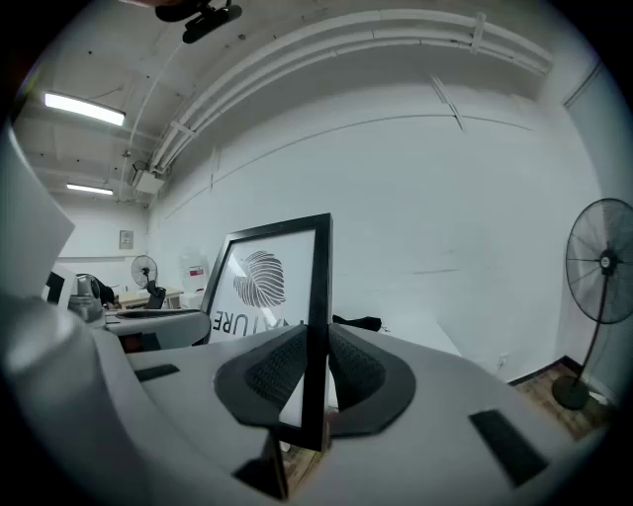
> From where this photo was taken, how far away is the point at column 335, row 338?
It's 9.4 cm away.
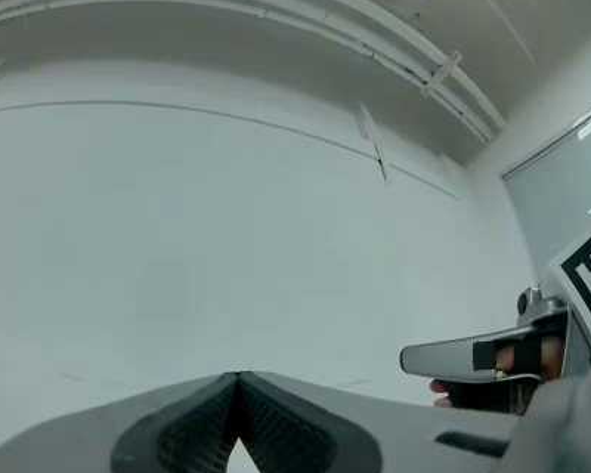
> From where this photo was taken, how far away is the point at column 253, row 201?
It's 82.3 cm away.
